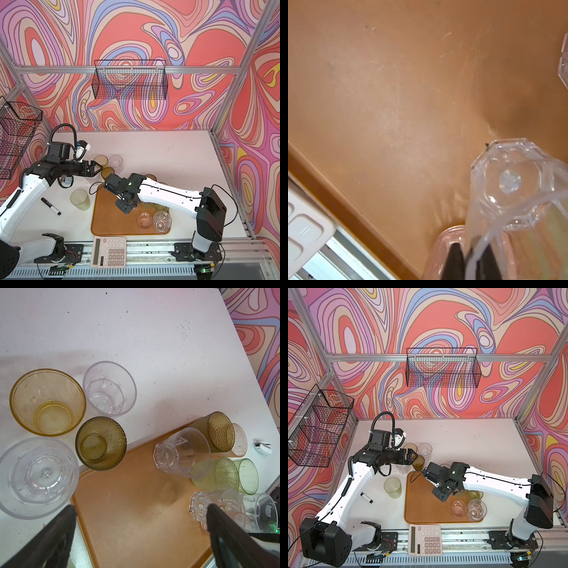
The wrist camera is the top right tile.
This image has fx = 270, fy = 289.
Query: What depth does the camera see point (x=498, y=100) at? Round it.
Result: ~19 cm
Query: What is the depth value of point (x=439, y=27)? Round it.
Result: ~18 cm
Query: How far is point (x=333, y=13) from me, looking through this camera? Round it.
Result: ~18 cm
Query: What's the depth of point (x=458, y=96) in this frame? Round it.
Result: ~19 cm
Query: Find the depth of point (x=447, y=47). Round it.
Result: ~18 cm
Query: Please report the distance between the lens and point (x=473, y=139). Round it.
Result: ~20 cm
